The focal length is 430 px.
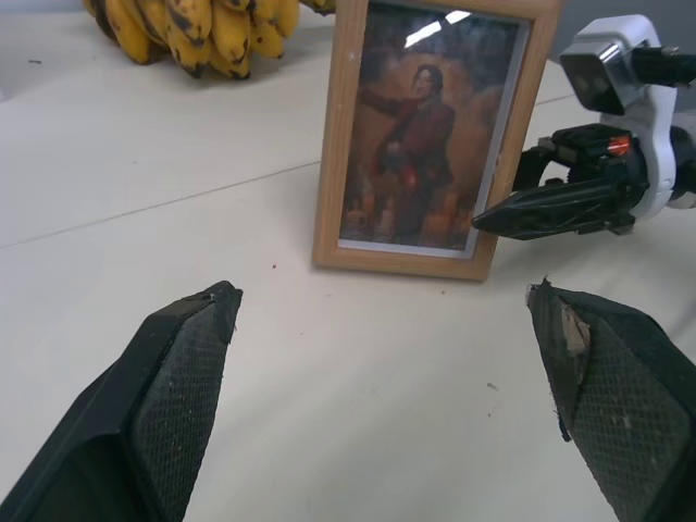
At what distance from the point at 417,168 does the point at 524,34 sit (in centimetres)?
9.0

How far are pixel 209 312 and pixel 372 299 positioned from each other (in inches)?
6.99

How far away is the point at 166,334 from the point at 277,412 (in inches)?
5.50

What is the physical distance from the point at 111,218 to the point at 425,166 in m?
0.20

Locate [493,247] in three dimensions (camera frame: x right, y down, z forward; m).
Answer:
(0.090, -0.010, 0.267)

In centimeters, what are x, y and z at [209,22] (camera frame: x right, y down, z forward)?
(-12.6, -21.8, 38.4)

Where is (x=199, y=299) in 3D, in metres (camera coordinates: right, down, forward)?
(-0.031, 0.008, 0.088)

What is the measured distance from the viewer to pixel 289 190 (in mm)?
318

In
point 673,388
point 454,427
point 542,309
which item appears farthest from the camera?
point 454,427

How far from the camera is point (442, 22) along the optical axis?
8.84 inches

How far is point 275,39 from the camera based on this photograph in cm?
43.3

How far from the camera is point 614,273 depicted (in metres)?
0.29

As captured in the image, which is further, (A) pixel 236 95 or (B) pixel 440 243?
(A) pixel 236 95

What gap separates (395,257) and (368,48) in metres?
0.12

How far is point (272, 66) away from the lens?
1.531ft

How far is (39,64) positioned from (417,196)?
41.3cm

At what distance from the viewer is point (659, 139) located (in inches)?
9.21

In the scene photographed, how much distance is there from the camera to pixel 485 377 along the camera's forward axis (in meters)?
0.23

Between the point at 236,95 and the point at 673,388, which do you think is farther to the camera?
the point at 236,95

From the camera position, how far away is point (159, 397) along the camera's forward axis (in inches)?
2.56

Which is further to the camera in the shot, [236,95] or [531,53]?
[236,95]

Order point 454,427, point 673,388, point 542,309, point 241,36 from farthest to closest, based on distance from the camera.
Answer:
point 241,36, point 454,427, point 542,309, point 673,388

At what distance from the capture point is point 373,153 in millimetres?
249
